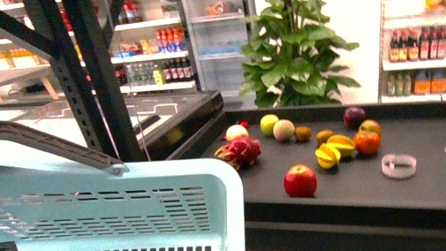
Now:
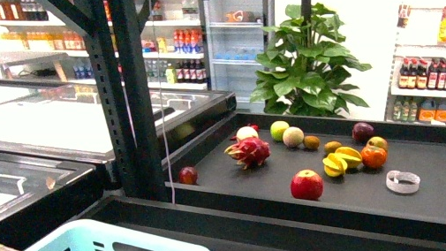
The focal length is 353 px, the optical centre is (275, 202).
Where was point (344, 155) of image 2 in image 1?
[337, 145]
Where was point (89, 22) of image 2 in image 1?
[52, 44]
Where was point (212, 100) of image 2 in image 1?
[198, 101]
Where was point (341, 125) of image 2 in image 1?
[332, 112]
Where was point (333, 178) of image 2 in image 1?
[327, 170]
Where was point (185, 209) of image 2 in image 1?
hidden
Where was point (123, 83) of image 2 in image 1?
[98, 102]
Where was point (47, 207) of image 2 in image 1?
hidden
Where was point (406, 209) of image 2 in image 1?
[404, 194]
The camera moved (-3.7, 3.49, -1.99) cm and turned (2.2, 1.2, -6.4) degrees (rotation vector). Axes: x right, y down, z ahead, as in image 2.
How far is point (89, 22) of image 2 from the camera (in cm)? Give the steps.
In image 1: (52, 44)
Lens distortion: small
With the camera's turn undone = (52, 44) rotated by (-2.2, -1.2, 6.4) degrees = (64, 34)
Parallax in x = 64 - 89 = -25 px
Pixels from centre = 64 - 275 = -211 px
Depth = (focal length · move right - pixels from centre · move ahead) / parallax = (353 · (-3.7) - (-211) · (-1.99)) / (-25) = (-1306.1 - 419.89) / (-25) = -1725.99 / (-25) = 69.0 cm
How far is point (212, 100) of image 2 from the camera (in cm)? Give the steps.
In image 1: (198, 101)
Lens distortion: small
With the camera's turn undone = (198, 101) rotated by (-2.2, -1.2, 6.4) degrees = (202, 107)
Parallax in x = 202 - 212 = -10 px
Pixels from centre = 202 - 275 = -73 px
Depth = (focal length · move right - pixels from centre · move ahead) / parallax = (353 · (-3.7) - (-73) · (-1.99)) / (-10) = (-1306.1 - 145.27) / (-10) = -1451.37 / (-10) = 145.1 cm
